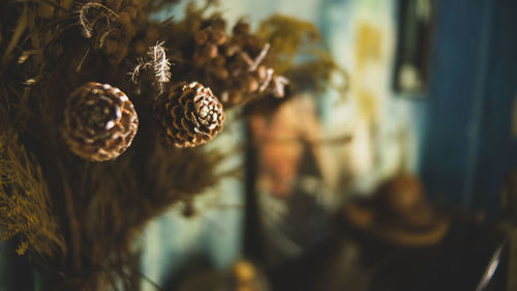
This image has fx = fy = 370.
- distance from the blurred hat at (398, 214) to the hanging pine cone ornament at (99, 122): 90 cm
- distance from the surface at (279, 171) to the surface at (91, 202): 53 cm
- distance from the surface at (282, 151) to the surface at (88, 22): 63 cm
- depth difference (the blurred hat at (398, 214) farther than the hanging pine cone ornament at (99, 122)): 71 cm
- the surface at (279, 171) distance to camera: 90 cm
- the surface at (91, 202) z-depth: 43 cm
- farther target (the surface at (88, 22), the surface at (282, 151)): the surface at (282, 151)
